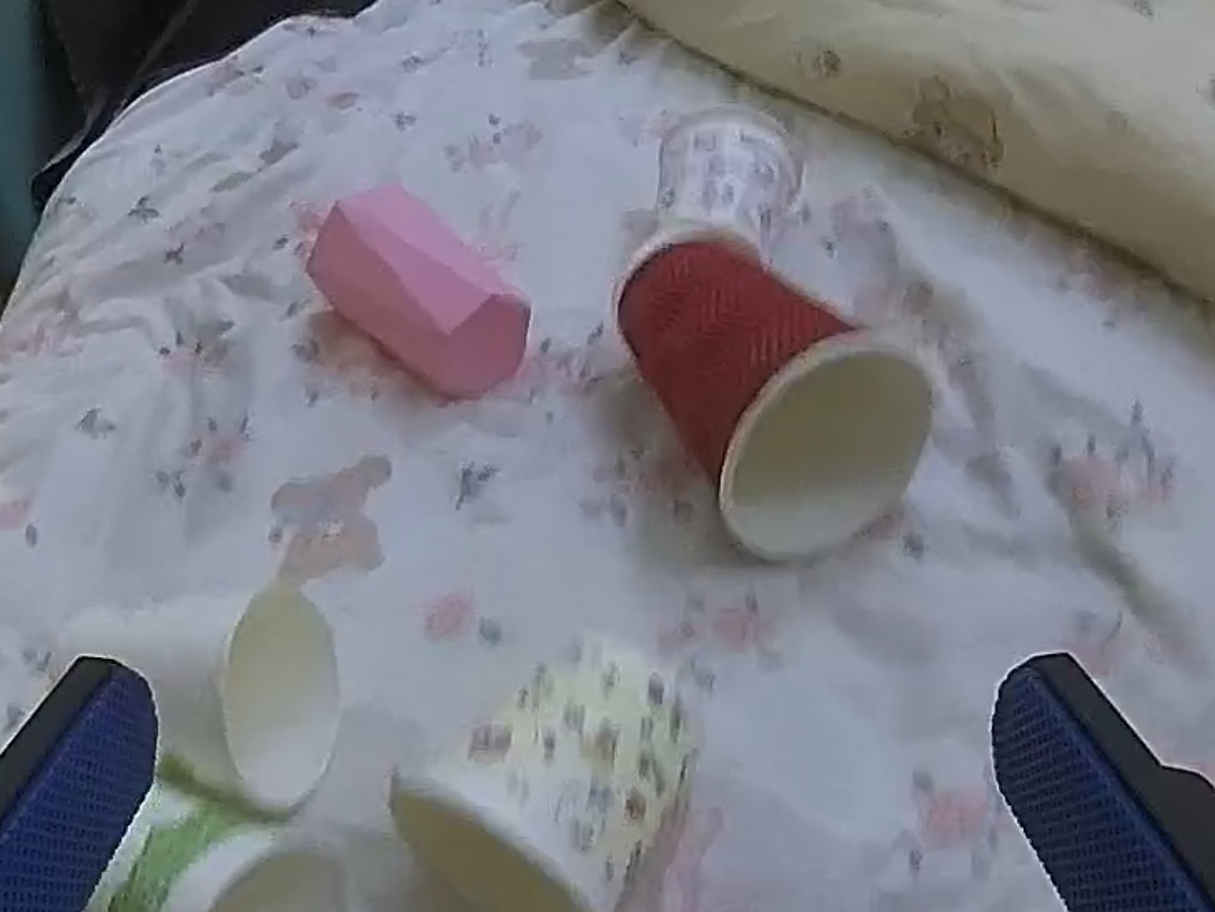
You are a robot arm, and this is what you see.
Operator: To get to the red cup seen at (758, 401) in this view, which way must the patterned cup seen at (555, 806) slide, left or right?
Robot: Right.
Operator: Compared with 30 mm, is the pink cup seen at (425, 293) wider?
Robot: Yes.
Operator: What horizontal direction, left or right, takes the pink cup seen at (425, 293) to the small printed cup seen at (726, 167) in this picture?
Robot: Right.
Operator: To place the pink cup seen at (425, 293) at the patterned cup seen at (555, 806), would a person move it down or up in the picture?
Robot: Down.
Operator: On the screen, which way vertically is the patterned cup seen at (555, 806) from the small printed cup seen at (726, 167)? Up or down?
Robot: Down.
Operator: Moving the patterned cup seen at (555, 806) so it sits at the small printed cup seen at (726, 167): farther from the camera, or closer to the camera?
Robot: Farther.
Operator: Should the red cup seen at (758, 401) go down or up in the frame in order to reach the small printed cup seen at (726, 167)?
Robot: Up.
